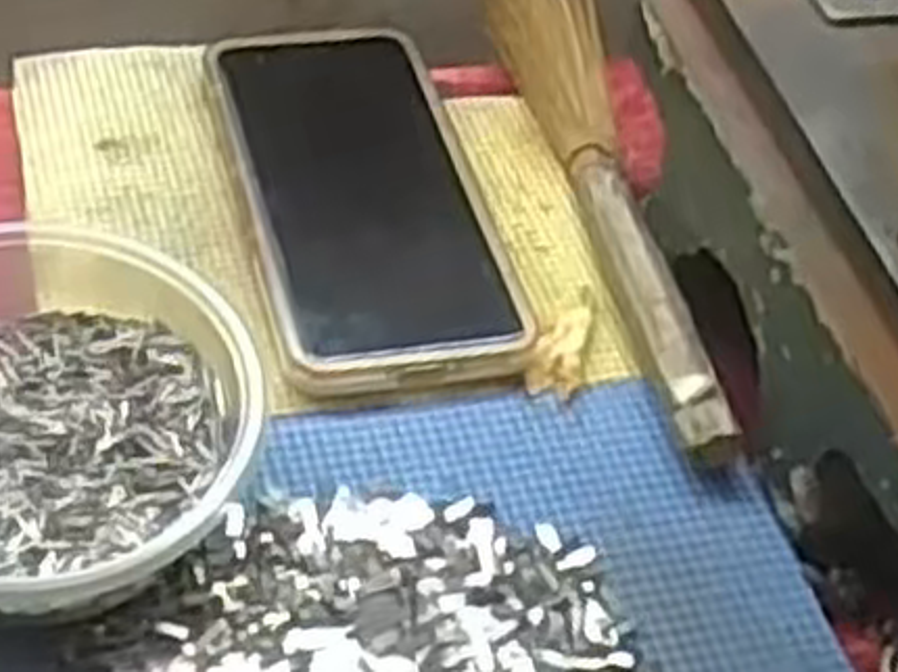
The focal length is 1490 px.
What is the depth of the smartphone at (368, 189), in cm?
47.9
